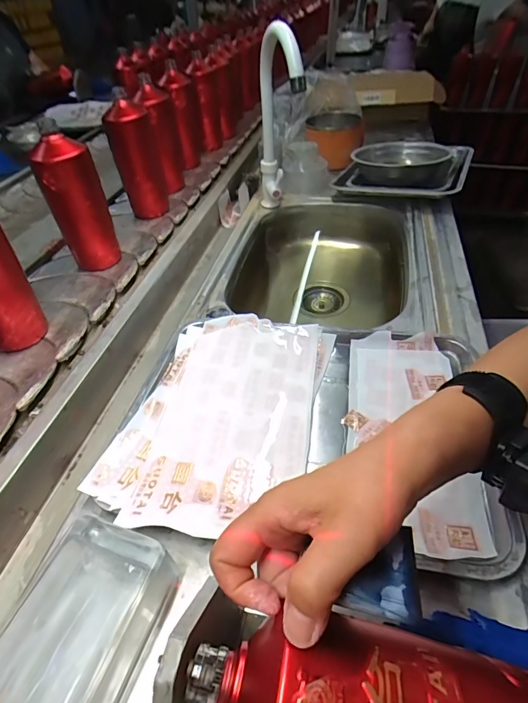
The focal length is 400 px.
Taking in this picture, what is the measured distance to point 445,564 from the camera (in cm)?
30.7

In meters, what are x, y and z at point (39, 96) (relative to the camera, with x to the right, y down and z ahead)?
(-0.858, -0.972, 1.513)

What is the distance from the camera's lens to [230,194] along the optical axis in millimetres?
891

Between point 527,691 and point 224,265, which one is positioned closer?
point 527,691

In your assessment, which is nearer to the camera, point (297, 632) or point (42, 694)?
point (297, 632)

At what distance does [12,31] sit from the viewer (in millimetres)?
1553

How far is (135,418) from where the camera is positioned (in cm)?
45.0

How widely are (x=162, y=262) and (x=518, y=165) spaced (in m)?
2.066

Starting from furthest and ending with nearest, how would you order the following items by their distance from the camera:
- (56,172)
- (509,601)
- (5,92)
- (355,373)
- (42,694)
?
1. (5,92)
2. (56,172)
3. (355,373)
4. (509,601)
5. (42,694)

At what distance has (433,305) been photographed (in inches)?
21.79

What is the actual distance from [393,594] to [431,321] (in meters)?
0.435

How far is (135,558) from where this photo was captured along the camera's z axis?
313 mm

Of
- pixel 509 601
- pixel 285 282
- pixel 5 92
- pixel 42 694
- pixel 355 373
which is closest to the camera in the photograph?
pixel 42 694

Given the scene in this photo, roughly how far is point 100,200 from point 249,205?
1.126ft

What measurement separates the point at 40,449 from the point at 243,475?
8.48 inches

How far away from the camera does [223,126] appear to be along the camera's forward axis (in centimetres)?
108.0

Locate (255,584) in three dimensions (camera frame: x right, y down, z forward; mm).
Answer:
(-5, 125, 213)

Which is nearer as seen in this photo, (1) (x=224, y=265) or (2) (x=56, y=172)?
(2) (x=56, y=172)

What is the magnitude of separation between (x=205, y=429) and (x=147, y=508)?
10.3 cm

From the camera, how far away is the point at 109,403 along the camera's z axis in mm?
532

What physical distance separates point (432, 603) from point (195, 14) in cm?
250.9

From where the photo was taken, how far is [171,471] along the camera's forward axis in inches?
15.78

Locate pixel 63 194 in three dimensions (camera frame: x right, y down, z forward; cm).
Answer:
(-29.4, -23.0, 58.0)
